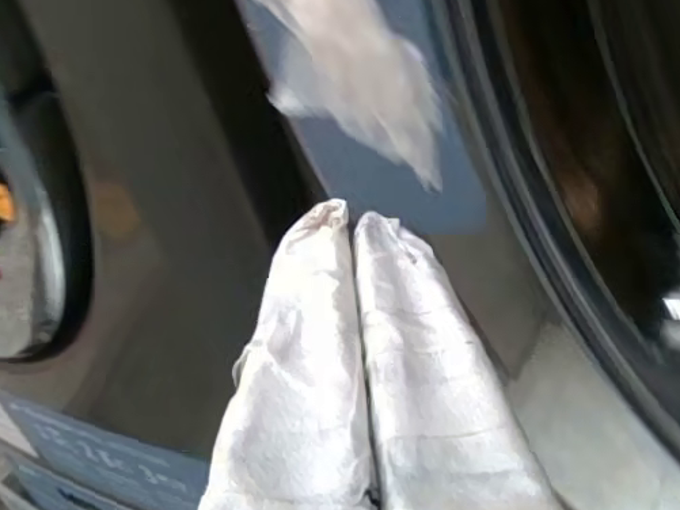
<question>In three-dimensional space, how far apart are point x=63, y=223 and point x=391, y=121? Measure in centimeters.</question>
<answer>26 centimeters</answer>
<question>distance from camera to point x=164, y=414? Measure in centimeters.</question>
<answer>50 centimeters</answer>
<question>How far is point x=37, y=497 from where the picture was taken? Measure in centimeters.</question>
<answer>77 centimeters</answer>
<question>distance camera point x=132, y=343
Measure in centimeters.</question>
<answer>47 centimeters</answer>
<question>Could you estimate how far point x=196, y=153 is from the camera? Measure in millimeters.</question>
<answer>374 millimeters</answer>
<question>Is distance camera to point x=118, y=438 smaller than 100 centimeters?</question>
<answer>yes</answer>
